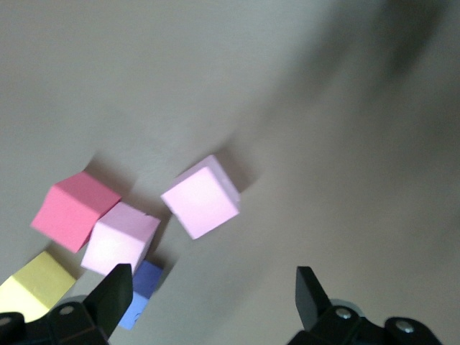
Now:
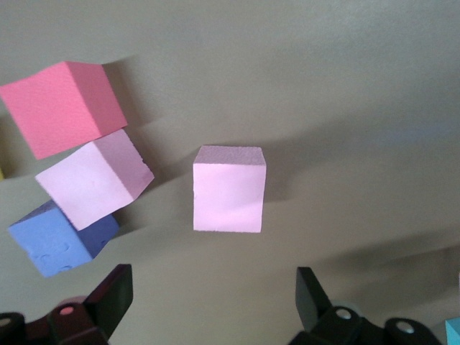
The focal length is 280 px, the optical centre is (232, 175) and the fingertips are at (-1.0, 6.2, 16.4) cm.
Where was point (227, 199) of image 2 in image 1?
[200, 204]
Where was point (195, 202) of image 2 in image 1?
[182, 219]
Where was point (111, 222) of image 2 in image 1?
[153, 269]
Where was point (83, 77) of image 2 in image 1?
[71, 186]
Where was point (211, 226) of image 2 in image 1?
[204, 228]
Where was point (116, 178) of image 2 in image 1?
[124, 235]
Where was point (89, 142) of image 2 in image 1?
[96, 223]
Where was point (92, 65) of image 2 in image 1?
[75, 174]
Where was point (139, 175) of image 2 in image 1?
[145, 224]
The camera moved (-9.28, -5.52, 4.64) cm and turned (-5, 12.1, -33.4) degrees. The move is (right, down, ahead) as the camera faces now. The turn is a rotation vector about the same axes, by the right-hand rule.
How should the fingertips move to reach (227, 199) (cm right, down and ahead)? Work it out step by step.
Match in image 1: (200, 204)
Lens distortion: small
Corrected for the turn = (200, 204) rotated by (5, -12.1, 33.4) degrees = (137, 141)
Shift in x = 137 - 227 = -90 px
Pixels from centre = 137 - 232 = -95 px
Depth = (focal length × move right - pixels from centre × move ahead) / shift = (280 × (-9.28) - (-95) × 4.64) / (-90) = (-2598.4 - (-440.8)) / (-90) = -2157.6 / (-90) = 24.0 cm
Right of the camera = (x - centre x) × depth / focal length = (227 - 232) × 24.0 / 280 = -0.4 cm
Down from the camera = (y - centre y) × depth / focal length = (199 - 175) × 24.0 / 280 = 2.1 cm
From the fingertips = (right, down, depth) - fingertips = (-0.4, 2.1, 24.0) - (-1.0, 6.2, 16.4) = (0.6, -4.1, 7.6) cm
Between the fingers? no
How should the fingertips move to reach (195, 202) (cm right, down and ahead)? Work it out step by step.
Match in image 1: (182, 219)
Lens distortion: small
Corrected for the turn = (182, 219) rotated by (5, -12.1, 33.4) degrees = (111, 143)
Shift in x = 111 - 195 = -84 px
Pixels from centre = 111 - 232 = -121 px
Depth = (focal length × move right - pixels from centre × move ahead) / shift = (280 × (-9.28) - (-121) × 4.64) / (-84) = (-2598.4 - (-561.44)) / (-84) = -2036.96 / (-84) = 24.2 cm
Right of the camera = (x - centre x) × depth / focal length = (195 - 232) × 24.2 / 280 = -3.2 cm
Down from the camera = (y - centre y) × depth / focal length = (202 - 175) × 24.2 / 280 = 2.3 cm
From the fingertips = (right, down, depth) - fingertips = (-3.2, 2.3, 24.2) - (-1.0, 6.2, 16.4) = (-2.2, -3.9, 7.8) cm
Between the fingers? no
